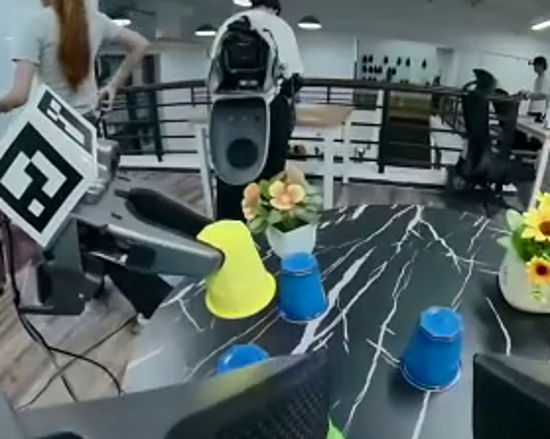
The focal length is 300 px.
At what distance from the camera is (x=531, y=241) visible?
280 millimetres

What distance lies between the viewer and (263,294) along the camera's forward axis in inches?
11.93

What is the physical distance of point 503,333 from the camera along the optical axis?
309 mm

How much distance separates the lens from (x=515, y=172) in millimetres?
1743

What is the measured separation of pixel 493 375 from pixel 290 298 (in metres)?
0.34

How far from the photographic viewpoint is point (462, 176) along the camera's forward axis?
1.99 metres

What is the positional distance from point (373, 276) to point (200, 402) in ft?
1.44

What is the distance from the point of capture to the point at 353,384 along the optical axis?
309mm

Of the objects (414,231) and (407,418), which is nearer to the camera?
(407,418)

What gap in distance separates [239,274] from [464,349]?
0.29 meters

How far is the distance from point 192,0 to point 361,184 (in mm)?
4443

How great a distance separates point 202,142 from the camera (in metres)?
2.30

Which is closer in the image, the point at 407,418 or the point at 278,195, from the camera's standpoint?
the point at 407,418

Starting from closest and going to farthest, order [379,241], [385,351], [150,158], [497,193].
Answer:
[385,351], [379,241], [497,193], [150,158]

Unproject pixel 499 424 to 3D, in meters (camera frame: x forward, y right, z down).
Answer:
(0.068, 0.067, 0.071)

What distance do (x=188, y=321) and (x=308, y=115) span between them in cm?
195.8

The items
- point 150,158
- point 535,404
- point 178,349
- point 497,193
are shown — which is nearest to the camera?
point 535,404

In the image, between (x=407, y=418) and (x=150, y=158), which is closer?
(x=407, y=418)

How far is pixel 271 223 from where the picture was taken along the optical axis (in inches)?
18.81

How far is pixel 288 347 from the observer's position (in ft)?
1.24

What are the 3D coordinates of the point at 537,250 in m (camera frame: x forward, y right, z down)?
(0.276, 0.324, 0.046)

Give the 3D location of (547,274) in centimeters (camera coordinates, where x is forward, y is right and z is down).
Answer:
(23.7, 29.7, 7.0)

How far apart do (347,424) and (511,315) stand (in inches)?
11.24
